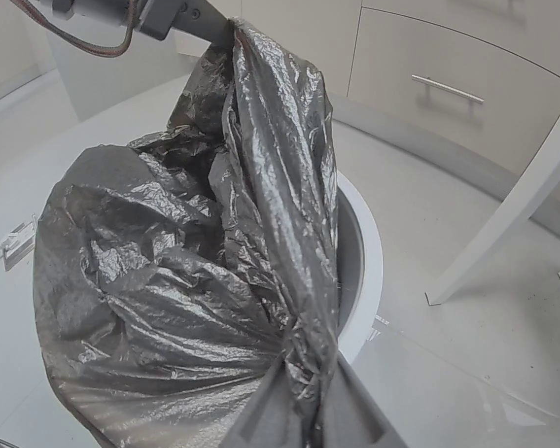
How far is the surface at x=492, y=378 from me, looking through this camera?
About 278 millimeters
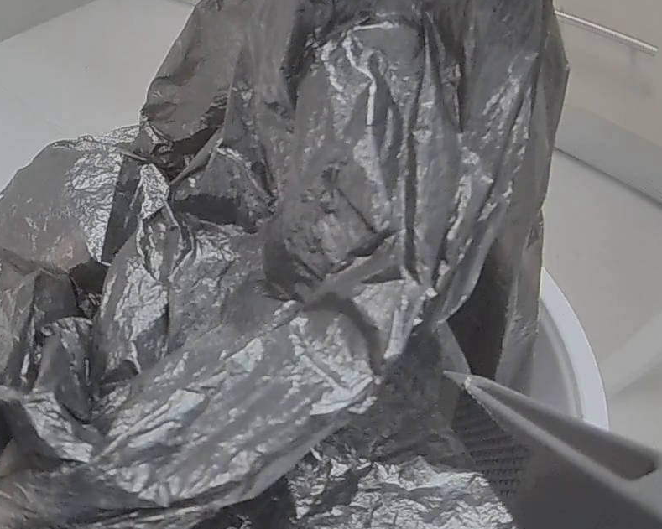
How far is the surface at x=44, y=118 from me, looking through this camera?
About 565 millimeters
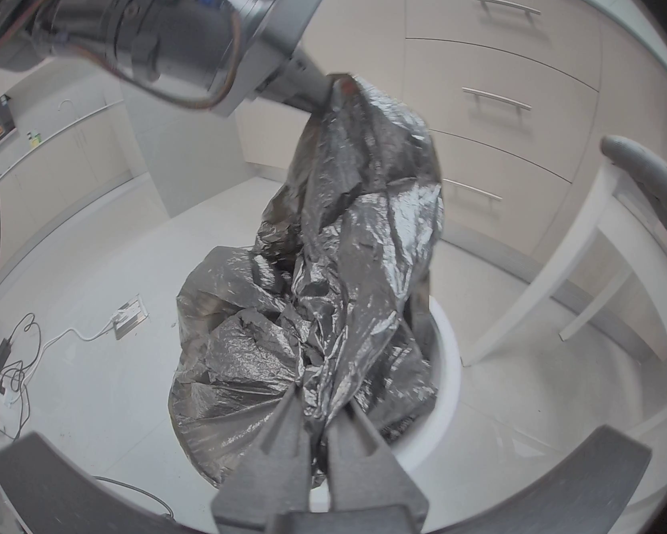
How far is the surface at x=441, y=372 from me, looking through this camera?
About 148 millimeters
